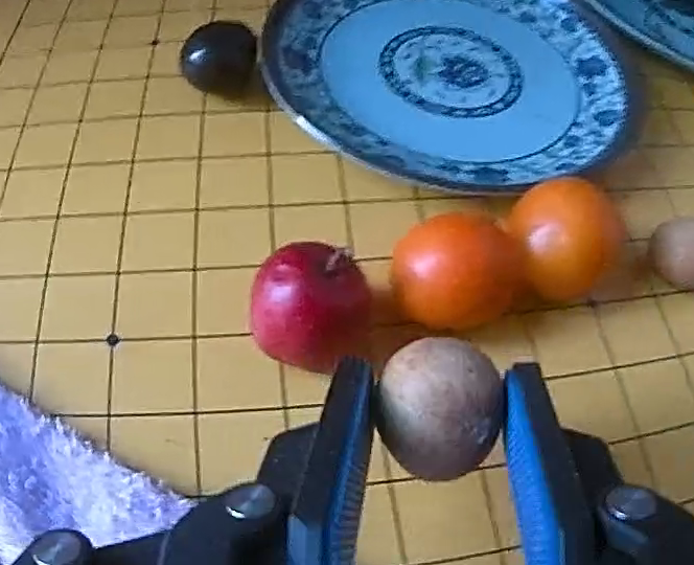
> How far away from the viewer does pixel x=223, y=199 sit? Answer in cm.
Around 20.0 cm.
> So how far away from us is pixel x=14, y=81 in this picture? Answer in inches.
Around 8.9 in.
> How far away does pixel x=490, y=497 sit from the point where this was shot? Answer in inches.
Around 6.0 in.
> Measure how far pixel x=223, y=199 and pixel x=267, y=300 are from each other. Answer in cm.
Around 5.9 cm.
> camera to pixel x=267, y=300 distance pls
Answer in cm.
Around 15.3 cm.
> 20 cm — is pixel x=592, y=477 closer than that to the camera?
Yes.
